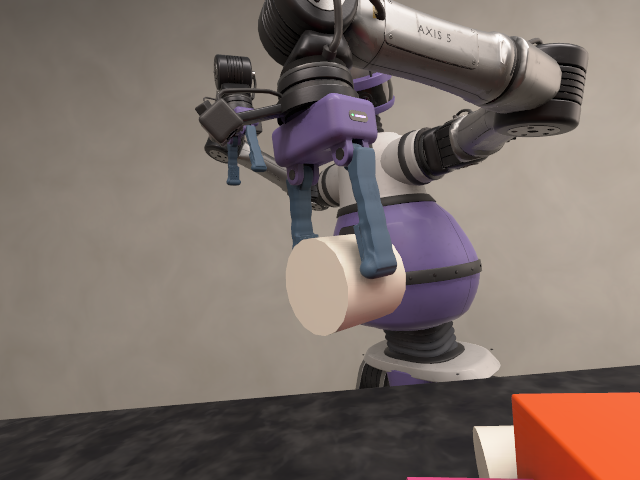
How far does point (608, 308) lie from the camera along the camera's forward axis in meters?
1.914

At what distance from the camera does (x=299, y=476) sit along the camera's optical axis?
0.353 metres

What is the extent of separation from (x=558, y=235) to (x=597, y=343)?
613mm

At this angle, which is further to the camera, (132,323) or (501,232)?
(132,323)

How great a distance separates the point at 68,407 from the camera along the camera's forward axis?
7.470 ft

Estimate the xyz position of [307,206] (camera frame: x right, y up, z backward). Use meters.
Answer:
(-0.011, 0.031, -0.325)

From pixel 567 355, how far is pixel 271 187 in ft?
6.240

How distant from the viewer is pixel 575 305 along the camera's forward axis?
1.934 metres

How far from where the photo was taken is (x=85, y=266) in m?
2.280

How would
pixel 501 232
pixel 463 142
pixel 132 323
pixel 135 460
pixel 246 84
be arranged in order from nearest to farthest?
pixel 135 460 → pixel 463 142 → pixel 246 84 → pixel 501 232 → pixel 132 323

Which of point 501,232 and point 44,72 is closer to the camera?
point 501,232

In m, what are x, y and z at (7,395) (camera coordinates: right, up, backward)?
(-2.046, -1.018, -2.330)

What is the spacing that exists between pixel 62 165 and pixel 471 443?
2758 mm

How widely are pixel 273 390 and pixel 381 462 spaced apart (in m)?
1.918

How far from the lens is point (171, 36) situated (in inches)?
88.13

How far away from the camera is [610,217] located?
1921mm

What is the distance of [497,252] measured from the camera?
198.6cm

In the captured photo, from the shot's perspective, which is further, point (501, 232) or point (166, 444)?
point (501, 232)

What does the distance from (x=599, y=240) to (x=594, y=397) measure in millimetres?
2199

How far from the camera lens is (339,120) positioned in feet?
0.824

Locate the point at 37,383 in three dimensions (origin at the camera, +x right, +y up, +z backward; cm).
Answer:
(-183.0, -93.0, -230.6)

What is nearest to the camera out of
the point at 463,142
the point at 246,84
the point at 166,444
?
the point at 166,444

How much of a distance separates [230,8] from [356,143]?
2.422m
